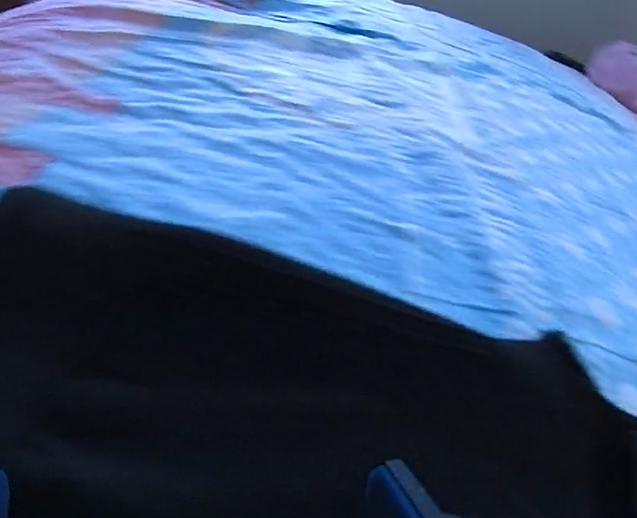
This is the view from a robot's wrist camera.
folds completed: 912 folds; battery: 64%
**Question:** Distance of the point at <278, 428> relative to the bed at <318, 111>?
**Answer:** 30.6 centimeters

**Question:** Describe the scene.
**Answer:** A wrinkled, light blue patterned sheet with pink areas on the left covers a broad surface that looks like a bed. A large piece of black fabric lies across the lower part of the view, with the dark blue tips of a gripper at the bottom edge. A grey wall and a rounded pink item can be seen at the upper right.

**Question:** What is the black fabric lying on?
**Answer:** The light blue patterned sheet

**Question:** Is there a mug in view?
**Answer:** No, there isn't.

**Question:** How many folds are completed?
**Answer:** 912 folds

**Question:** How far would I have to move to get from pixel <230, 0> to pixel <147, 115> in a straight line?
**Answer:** 51.7 centimeters

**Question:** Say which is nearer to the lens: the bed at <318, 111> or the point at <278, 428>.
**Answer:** the point at <278, 428>

